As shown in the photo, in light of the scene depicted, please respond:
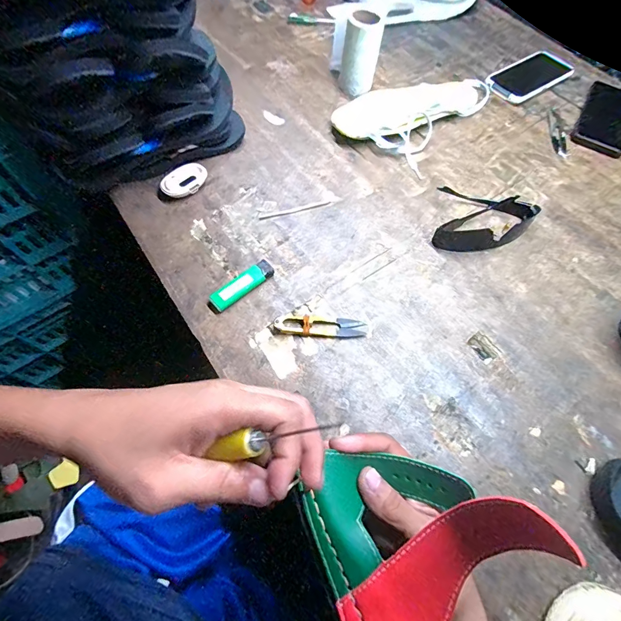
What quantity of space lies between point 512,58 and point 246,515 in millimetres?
849

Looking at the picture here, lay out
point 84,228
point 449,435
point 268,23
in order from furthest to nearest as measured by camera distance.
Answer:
point 268,23
point 84,228
point 449,435

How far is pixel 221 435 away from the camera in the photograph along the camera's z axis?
0.196m

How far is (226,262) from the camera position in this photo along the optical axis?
43.7 centimetres

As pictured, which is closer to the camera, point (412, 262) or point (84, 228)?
point (412, 262)

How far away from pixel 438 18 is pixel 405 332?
0.655 meters

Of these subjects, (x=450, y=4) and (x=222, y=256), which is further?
(x=450, y=4)

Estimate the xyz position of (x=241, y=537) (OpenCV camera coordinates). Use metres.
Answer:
(-0.079, 0.260, 0.410)

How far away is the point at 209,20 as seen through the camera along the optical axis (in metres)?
0.663

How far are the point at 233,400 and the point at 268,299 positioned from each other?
232 mm

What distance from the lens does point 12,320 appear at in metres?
0.607

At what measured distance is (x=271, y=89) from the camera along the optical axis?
0.581 meters

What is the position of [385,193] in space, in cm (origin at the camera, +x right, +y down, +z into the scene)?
(10.4, -16.2, 49.7)

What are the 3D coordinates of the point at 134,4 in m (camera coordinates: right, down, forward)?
(-0.173, -0.301, 0.351)

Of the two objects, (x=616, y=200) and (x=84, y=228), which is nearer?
(x=616, y=200)

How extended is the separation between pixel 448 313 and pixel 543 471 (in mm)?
179

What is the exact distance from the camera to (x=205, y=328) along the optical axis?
0.396 meters

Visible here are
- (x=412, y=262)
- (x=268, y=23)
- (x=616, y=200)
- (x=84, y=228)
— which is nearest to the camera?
(x=412, y=262)

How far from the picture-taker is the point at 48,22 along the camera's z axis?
328mm

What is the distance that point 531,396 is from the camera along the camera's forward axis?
37.5cm

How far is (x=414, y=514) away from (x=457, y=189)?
0.426 m

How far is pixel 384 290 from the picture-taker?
1.408 feet

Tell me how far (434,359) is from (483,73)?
0.548m
